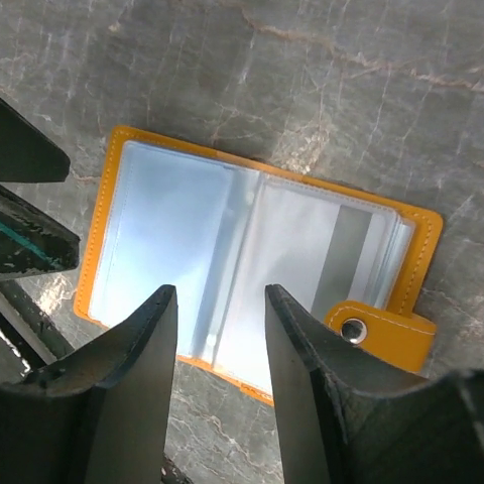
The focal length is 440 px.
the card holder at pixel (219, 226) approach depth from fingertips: 2.0 inches
